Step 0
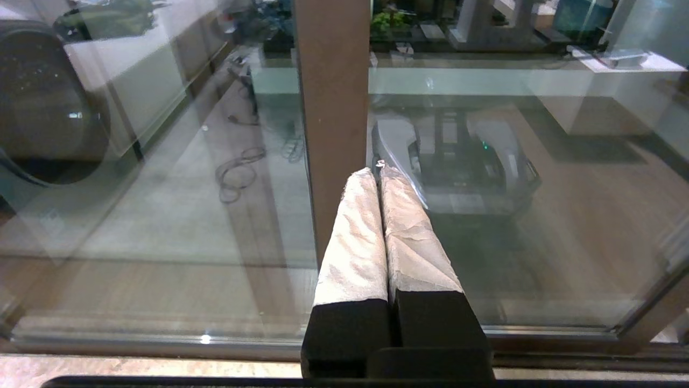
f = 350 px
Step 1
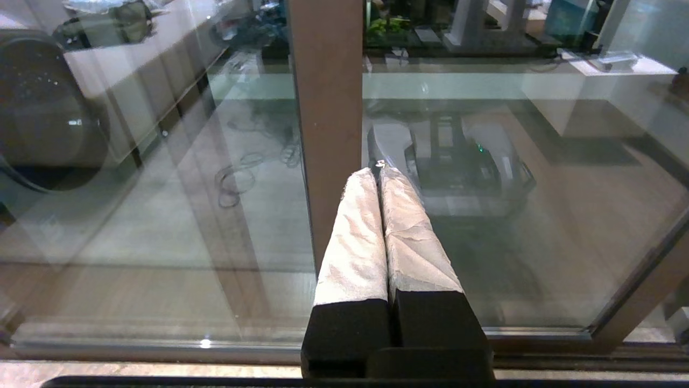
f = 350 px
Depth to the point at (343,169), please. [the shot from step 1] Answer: 29.8 cm
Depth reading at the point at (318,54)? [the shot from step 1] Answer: 23.6 cm
